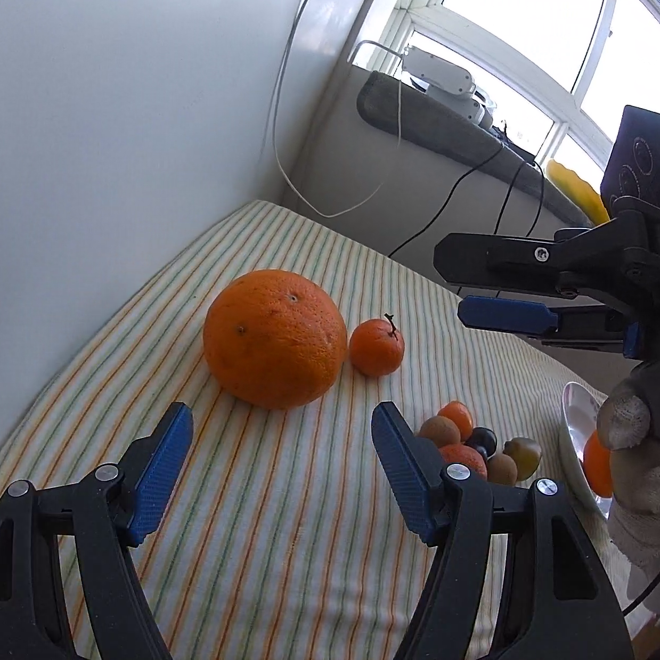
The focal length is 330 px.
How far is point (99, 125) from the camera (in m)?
0.094
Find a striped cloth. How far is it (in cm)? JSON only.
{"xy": [284, 550], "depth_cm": 11.6}
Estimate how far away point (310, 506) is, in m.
0.135
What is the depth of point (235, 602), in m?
0.093
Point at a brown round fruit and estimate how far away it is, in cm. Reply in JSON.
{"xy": [441, 430], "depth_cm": 17.2}
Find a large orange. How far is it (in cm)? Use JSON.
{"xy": [275, 336], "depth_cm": 14.2}
